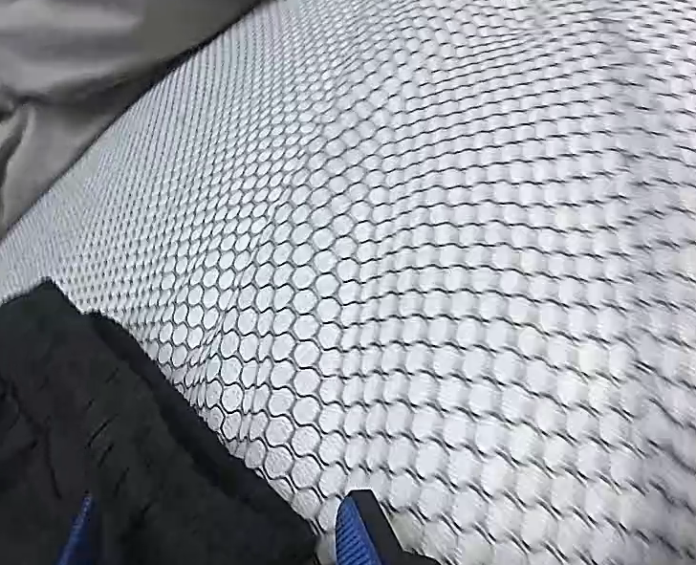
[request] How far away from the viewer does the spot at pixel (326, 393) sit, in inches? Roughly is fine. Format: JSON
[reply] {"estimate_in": 7}
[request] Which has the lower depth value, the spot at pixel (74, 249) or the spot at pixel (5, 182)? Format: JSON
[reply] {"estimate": "spot at pixel (74, 249)"}
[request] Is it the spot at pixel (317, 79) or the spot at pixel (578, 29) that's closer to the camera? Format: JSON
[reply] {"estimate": "spot at pixel (578, 29)"}
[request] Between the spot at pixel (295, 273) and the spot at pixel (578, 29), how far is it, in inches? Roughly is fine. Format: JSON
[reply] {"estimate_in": 6}
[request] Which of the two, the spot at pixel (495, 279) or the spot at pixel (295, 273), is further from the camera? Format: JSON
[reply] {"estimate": "spot at pixel (295, 273)"}
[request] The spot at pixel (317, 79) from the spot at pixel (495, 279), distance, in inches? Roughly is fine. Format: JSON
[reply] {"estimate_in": 7}
